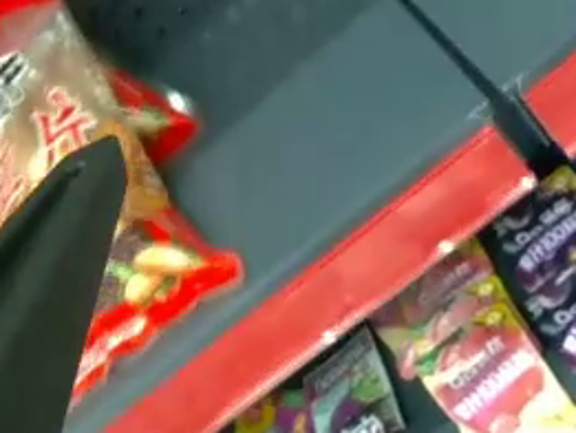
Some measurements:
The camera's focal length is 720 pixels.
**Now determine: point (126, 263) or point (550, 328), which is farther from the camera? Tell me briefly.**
From the camera's viewpoint, the farther of point (126, 263) and point (550, 328) is point (550, 328).

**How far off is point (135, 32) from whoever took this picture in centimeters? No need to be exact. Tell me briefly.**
Point (135, 32) appears at a camera distance of 59 cm.

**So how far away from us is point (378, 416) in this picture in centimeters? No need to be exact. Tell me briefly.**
The estimated depth of point (378, 416) from the camera is 76 cm.

